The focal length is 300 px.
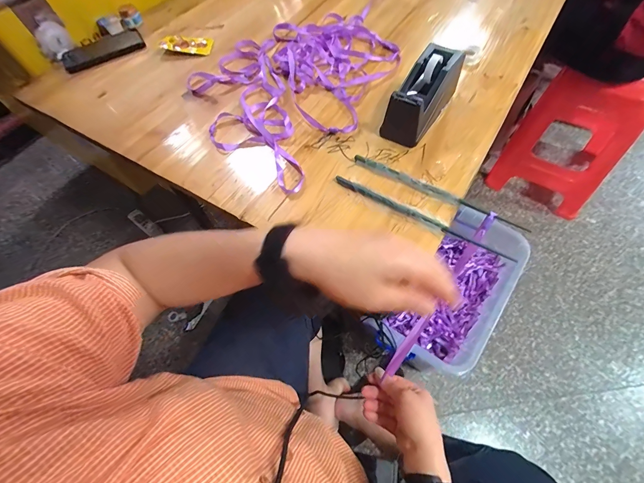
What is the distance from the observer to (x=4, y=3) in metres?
0.623

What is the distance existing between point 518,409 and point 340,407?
54.4 cm

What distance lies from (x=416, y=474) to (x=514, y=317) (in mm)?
840

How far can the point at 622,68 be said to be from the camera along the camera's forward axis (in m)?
0.833

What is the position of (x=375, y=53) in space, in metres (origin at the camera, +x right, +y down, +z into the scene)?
(0.102, -0.355, 0.571)

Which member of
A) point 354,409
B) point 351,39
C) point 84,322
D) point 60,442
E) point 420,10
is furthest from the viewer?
point 354,409

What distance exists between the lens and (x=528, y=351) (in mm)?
972

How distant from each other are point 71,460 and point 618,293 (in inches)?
57.01

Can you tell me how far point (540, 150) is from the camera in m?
1.422

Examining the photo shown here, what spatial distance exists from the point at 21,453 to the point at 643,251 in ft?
5.413

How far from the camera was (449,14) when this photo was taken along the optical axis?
63.8cm

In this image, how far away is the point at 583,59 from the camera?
85.1 cm

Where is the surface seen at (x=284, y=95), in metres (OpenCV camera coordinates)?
(-0.064, -0.249, 0.518)

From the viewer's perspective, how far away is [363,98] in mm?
506

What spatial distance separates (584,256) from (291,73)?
1218 mm

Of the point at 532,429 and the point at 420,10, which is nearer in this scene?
the point at 420,10

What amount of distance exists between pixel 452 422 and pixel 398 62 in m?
0.958

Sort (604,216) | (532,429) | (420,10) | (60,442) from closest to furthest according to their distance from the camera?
(60,442)
(420,10)
(532,429)
(604,216)

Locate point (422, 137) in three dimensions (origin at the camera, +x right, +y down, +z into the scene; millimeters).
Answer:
(150, -155, 453)

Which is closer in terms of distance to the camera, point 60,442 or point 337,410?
point 60,442

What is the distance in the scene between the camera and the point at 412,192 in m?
0.401

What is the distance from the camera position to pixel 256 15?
72.6 centimetres

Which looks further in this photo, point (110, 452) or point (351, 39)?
point (351, 39)
